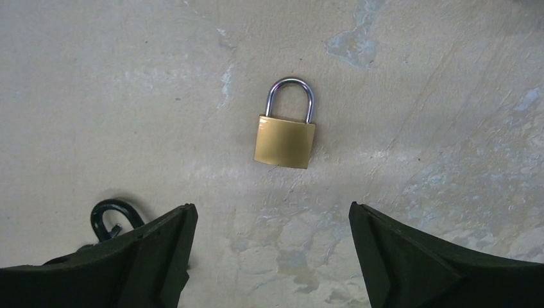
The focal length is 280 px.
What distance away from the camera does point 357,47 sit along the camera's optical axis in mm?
167

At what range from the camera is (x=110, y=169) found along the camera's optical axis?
210mm

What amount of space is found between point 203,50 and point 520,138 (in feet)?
0.694

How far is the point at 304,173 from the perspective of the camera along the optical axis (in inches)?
7.82

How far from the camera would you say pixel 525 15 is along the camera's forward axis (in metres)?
0.154

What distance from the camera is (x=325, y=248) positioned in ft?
0.723

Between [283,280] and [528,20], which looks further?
[283,280]

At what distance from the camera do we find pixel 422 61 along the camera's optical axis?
6.56 inches

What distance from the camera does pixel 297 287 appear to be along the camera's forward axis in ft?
0.778

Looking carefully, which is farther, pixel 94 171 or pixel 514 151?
pixel 94 171

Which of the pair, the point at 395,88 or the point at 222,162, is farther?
the point at 222,162

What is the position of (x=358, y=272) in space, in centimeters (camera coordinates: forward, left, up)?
(22.7, -6.7, -9.4)

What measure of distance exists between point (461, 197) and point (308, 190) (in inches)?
4.26

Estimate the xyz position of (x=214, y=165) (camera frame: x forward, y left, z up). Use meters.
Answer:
(0.202, 0.045, -0.005)

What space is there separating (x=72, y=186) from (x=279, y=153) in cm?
17.0

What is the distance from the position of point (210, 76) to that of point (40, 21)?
0.369ft

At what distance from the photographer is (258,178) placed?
0.203m

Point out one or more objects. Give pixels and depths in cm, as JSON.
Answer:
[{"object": "brass padlock", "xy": [285, 140], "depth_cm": 17.8}]
